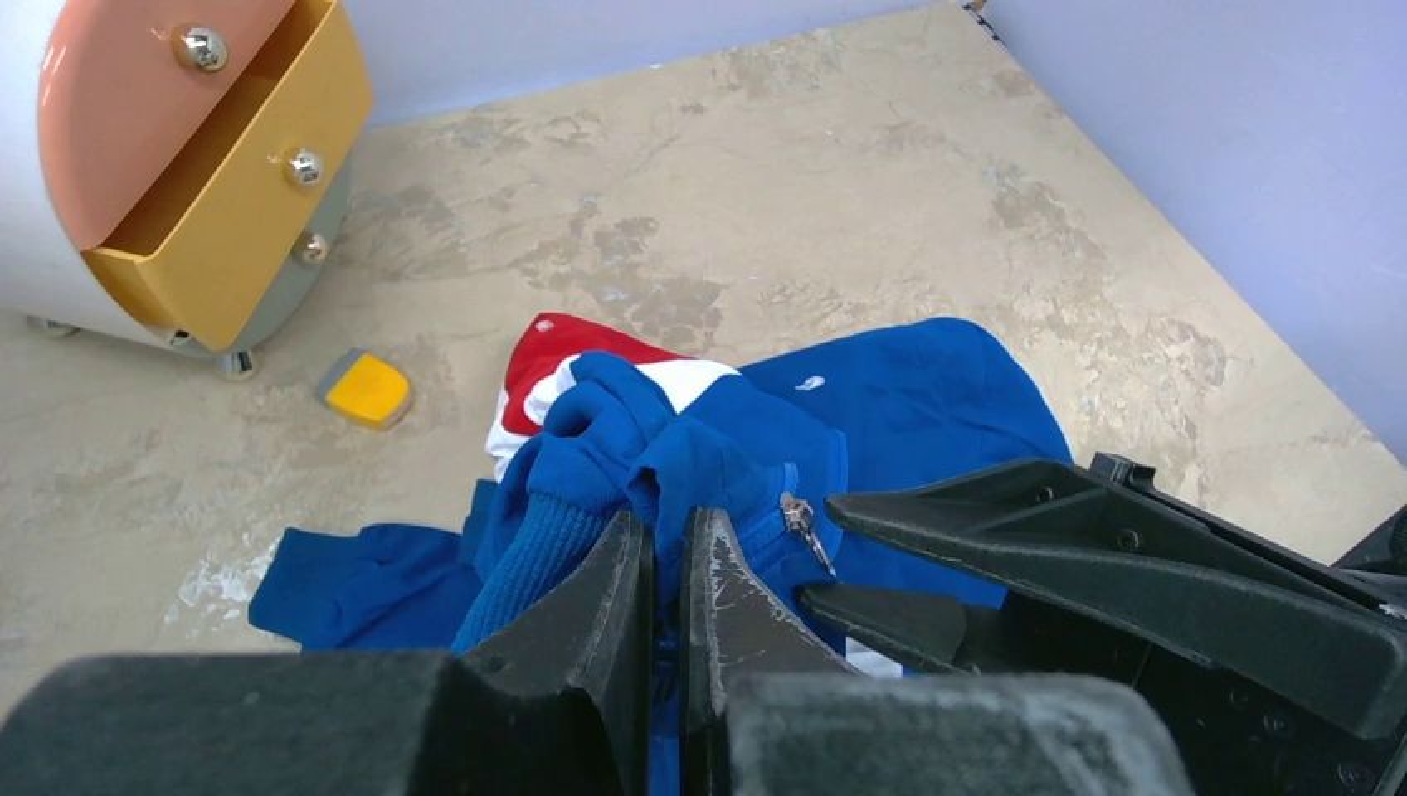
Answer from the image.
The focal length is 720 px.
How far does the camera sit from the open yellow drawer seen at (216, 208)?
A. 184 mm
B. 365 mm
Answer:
B
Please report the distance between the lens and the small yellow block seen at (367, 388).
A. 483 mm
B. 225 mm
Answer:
A
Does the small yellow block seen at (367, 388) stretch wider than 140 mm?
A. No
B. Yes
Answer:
A
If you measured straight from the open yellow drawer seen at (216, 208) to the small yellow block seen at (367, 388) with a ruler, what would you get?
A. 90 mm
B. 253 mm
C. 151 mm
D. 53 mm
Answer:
C
